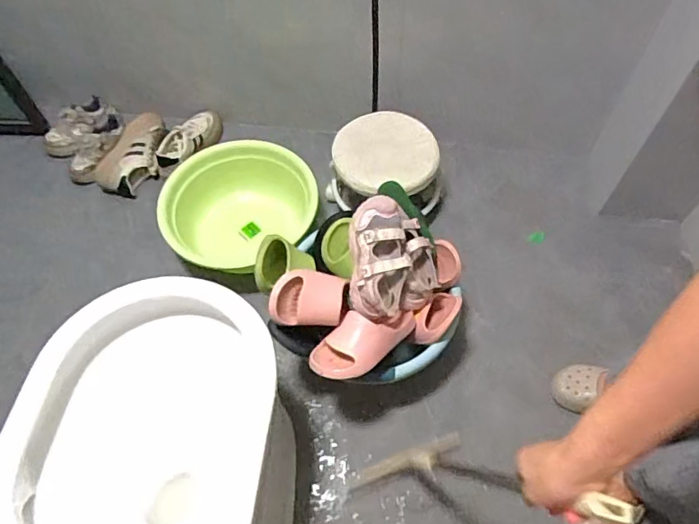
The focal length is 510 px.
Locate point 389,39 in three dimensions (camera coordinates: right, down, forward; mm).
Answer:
(97, -527, 1215)

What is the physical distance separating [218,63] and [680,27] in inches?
43.06

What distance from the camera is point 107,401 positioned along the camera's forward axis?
957 mm

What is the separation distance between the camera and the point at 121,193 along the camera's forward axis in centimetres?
141.6

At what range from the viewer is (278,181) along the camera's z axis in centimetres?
133.4

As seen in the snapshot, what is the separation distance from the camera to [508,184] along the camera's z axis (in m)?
1.36

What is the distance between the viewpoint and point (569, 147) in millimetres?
1338

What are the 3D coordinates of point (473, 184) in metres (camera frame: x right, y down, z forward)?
(0.334, -0.210, 1.368)

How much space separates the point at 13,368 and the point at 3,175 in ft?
1.77

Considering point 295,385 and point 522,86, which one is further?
point 522,86

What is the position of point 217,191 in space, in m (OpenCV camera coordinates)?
(-0.328, -0.177, 1.307)

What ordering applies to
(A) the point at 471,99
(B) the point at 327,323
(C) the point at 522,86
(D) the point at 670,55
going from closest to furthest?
(B) the point at 327,323 → (D) the point at 670,55 → (C) the point at 522,86 → (A) the point at 471,99

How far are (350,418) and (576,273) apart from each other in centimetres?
66.2

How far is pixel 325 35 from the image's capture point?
140.6cm

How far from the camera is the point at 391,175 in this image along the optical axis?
1.17 m

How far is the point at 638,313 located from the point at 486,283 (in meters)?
0.35

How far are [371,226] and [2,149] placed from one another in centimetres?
117.3

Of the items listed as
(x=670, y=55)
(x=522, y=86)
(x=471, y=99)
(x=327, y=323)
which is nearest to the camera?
(x=327, y=323)

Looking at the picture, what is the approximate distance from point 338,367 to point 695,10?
3.259ft

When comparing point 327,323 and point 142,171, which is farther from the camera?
point 142,171

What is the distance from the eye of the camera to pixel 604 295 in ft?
3.97

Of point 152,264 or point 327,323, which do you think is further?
point 152,264

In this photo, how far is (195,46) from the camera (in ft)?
4.33
